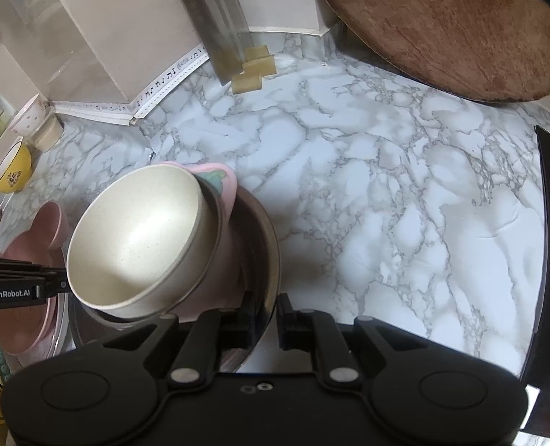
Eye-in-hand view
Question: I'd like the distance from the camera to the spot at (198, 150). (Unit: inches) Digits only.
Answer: 13

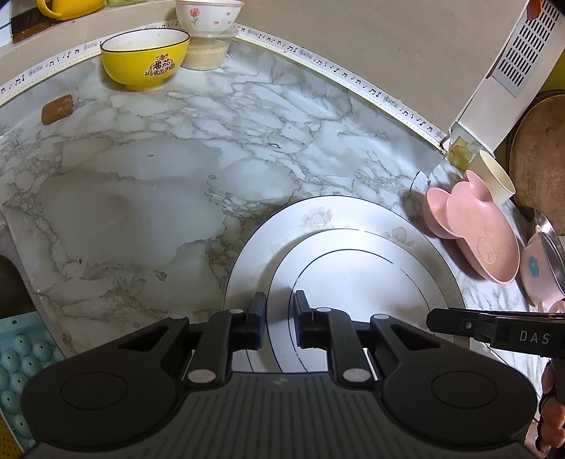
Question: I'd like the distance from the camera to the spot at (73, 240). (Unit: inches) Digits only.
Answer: 7

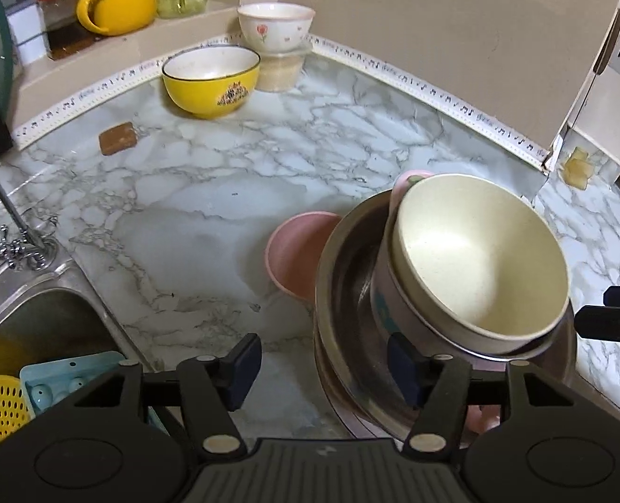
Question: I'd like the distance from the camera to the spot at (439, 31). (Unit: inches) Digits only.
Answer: 15

